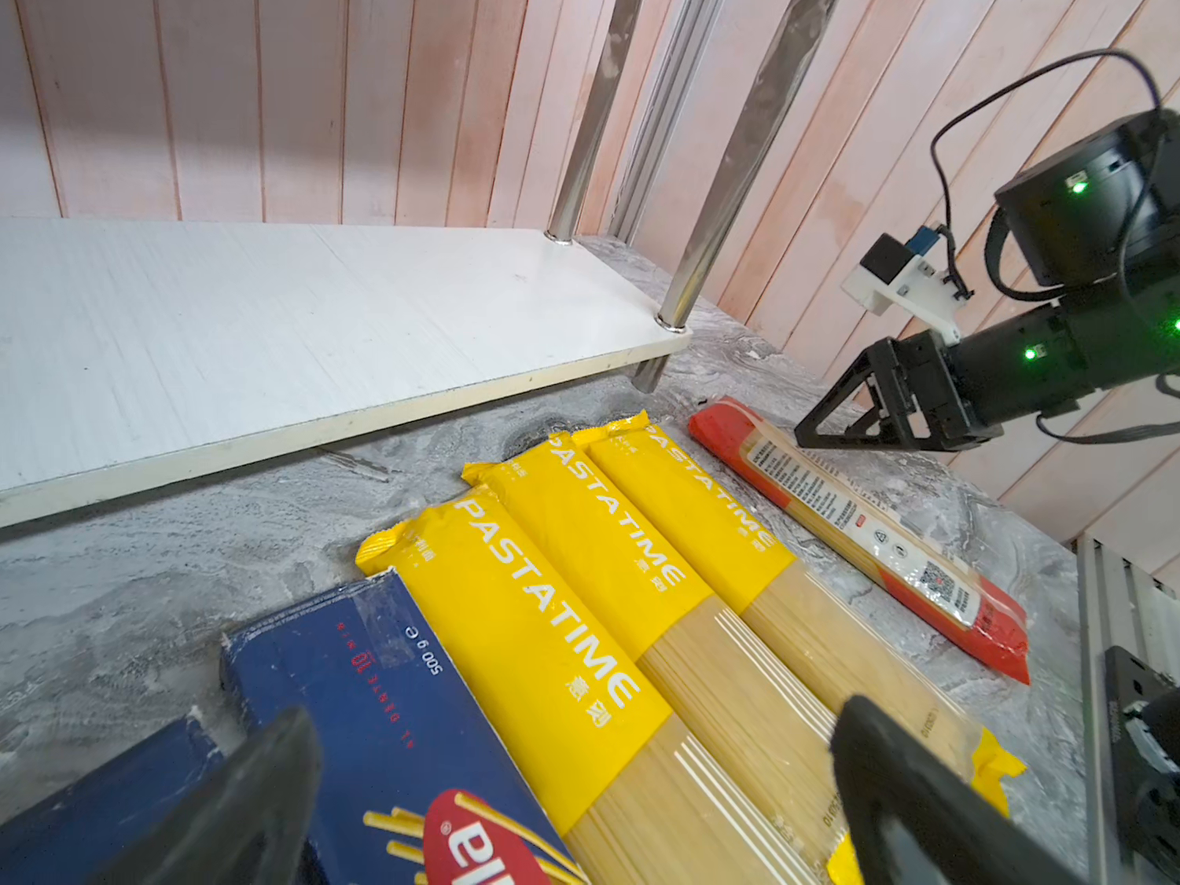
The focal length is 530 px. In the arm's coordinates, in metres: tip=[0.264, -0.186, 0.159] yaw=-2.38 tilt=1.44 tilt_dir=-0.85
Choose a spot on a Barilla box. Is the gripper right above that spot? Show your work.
Barilla box: pixel (428, 811)
Spot straight below the gripper: below the image
Error right in the image ~ -0.018 m
Error up in the image ~ 0.024 m
Image right, in the arm's axes = (cos(yaw), sin(yaw)) = (cos(-2.38), sin(-2.38)) = (-0.724, -0.690)
Image up, in the arm's axes = (-sin(yaw), cos(yaw)) = (0.690, -0.724)
Move = error right * image right + error up * image up = -0.018 * (-0.724, -0.690) + 0.024 * (0.690, -0.724) = (0.030, -0.005) m
Goal = tip + move = (0.264, -0.186) + (0.030, -0.005) = (0.294, -0.191) m
Distance to move = sqrt(0.030**2 + (-0.005)**2) = 0.030 m
Lined up (within 0.02 m)? 0.030 >= 0.02, so no
